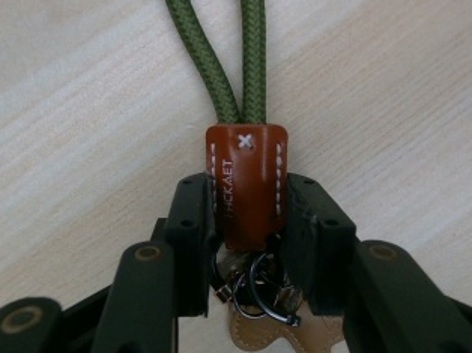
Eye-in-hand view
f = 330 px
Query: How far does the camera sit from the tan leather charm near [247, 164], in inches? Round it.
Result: 3 inches
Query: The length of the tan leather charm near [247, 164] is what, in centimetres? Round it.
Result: 3 centimetres
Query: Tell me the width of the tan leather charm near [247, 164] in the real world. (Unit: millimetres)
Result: 20 millimetres
